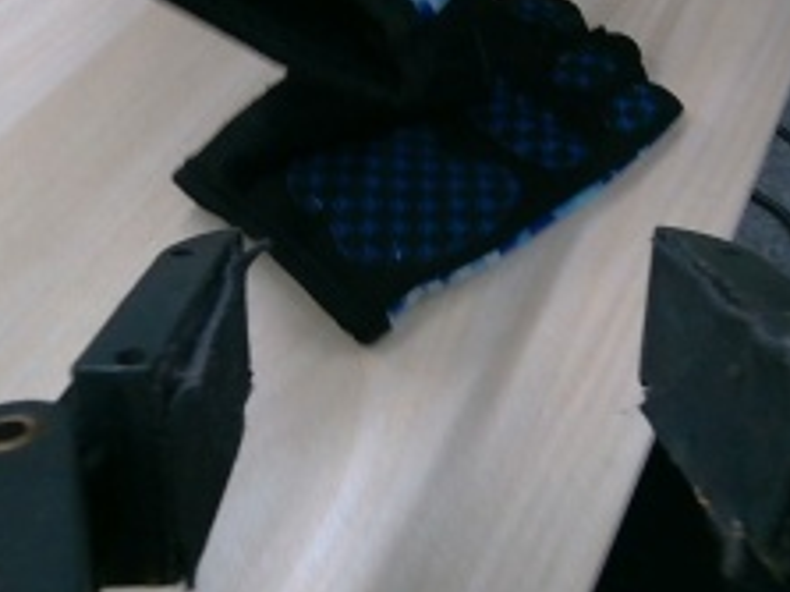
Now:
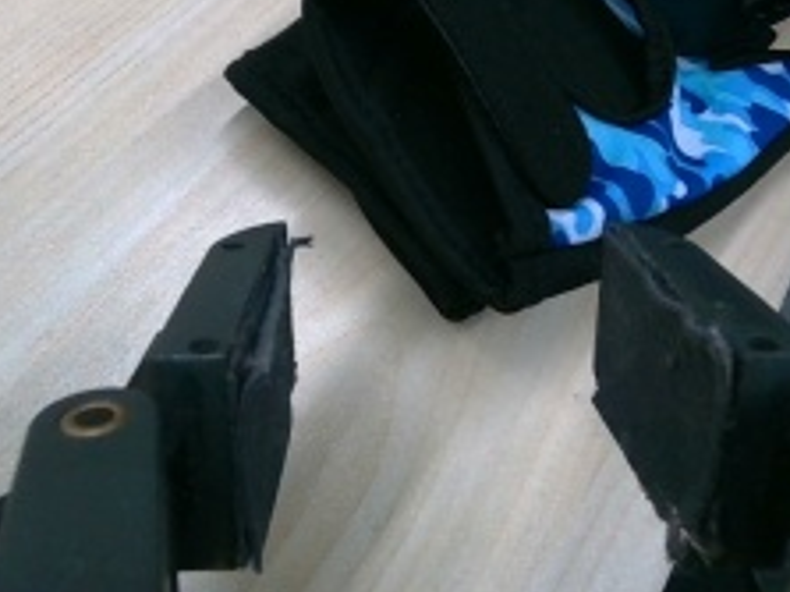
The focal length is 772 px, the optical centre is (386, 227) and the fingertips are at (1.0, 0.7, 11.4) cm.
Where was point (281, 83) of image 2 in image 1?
[214, 182]
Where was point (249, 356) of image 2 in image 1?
[178, 367]
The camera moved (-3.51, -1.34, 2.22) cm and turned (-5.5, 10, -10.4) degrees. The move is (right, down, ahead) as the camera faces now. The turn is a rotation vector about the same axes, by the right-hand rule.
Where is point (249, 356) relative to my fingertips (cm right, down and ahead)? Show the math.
Same point in image 1: (178, 367)
Lens distortion: small
Corrected for the turn = (178, 367) rotated by (5.5, -10, 10.4) degrees = (12, 244)
Parallax in x = 12 - 249 = -237 px
Pixels from centre = 12 - 386 = -374 px
Depth = (focal length * move right - pixels from centre * move ahead) / parallax = (772 * (-3.51) - (-374) * 2.22) / (-237) = (-2709.72 - (-830.28)) / (-237) = -1879.44 / (-237) = 7.9 cm
Right of the camera = (x - centre x) * depth / focal length = (249 - 386) * 7.9 / 772 = -1.4 cm
Down from the camera = (y - centre y) * depth / focal length = (356 - 227) * 7.9 / 772 = 1.3 cm
From the fingertips = (right, down, depth) - fingertips = (-1.4, 1.3, 7.9) - (1.0, 0.7, 11.4) = (-2.4, 0.6, -3.5) cm
If I closed now, would that point be between the fingertips? maybe
